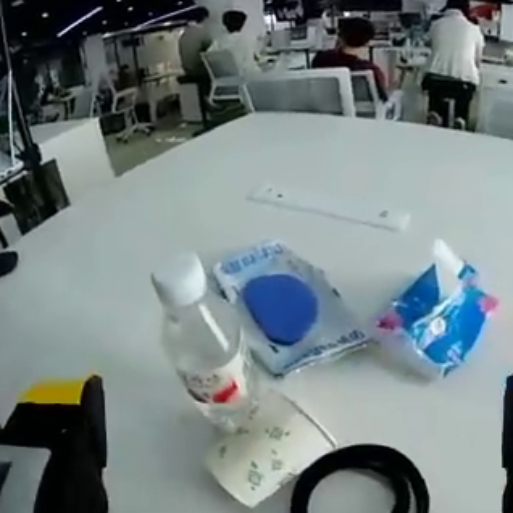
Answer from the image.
<question>If a sonar at the camera pinged, whose echo would come back last, the blue disc or the bottle near x=200, y=334?</question>
<answer>the blue disc</answer>
<question>Camera's view: is leftward or rightward the way to push the blue disc so it ends up touching the bottle near x=200, y=334?</question>
<answer>leftward</answer>
<question>From the camera's view, is the claim 'the bottle near x=200, y=334 is not right of the blue disc' mistaken?</question>
<answer>no</answer>
